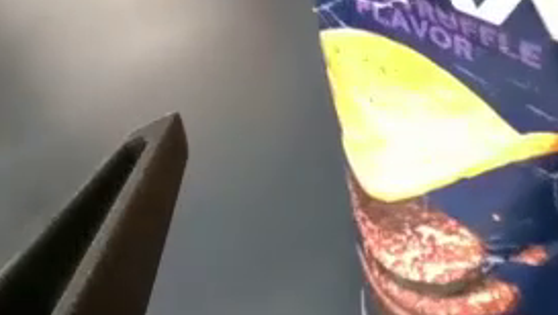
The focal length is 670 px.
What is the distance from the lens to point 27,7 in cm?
32.3

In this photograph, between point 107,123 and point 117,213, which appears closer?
point 117,213

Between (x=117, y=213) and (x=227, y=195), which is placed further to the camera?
(x=227, y=195)

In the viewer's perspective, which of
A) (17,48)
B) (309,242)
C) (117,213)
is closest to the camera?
(117,213)

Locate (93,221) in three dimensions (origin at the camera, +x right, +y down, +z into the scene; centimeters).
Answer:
(-2.6, 0.9, 10.2)

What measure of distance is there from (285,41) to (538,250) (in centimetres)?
17.8

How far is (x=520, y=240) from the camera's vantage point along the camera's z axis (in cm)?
11.3

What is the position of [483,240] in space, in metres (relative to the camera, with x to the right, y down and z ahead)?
(0.037, 0.015, 0.117)

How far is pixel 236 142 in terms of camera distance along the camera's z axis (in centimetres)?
25.1

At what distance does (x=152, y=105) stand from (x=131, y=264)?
6.71 inches

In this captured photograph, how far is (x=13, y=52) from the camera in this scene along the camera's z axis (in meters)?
0.304

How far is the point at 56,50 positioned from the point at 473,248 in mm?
228

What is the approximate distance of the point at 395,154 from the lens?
0.114 meters

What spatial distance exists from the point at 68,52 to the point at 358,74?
8.46 inches

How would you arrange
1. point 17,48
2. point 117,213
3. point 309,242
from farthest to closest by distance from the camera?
point 17,48 → point 309,242 → point 117,213

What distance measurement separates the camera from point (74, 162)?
10.20 inches

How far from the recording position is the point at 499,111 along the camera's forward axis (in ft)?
0.313

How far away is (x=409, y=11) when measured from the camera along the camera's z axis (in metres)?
0.091

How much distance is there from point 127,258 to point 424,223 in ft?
0.171

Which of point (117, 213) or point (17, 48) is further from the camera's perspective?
point (17, 48)

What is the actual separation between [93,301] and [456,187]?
58mm

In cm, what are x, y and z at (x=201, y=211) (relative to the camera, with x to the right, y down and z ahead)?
(-2.5, 1.8, 23.7)

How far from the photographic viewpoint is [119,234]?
0.324ft
